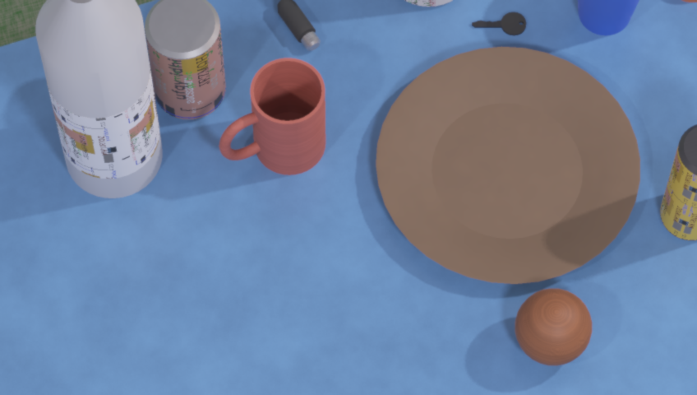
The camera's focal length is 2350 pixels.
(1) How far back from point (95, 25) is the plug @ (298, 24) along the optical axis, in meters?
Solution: 0.3m.
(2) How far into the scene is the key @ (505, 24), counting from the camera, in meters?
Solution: 2.2m.
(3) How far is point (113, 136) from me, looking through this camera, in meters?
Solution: 2.0m.
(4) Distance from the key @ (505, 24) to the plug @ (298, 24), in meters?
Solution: 0.2m.
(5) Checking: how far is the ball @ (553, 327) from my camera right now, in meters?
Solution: 2.0m.
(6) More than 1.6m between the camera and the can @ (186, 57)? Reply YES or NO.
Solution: YES.
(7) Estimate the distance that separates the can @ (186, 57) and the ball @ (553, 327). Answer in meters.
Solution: 0.4m.
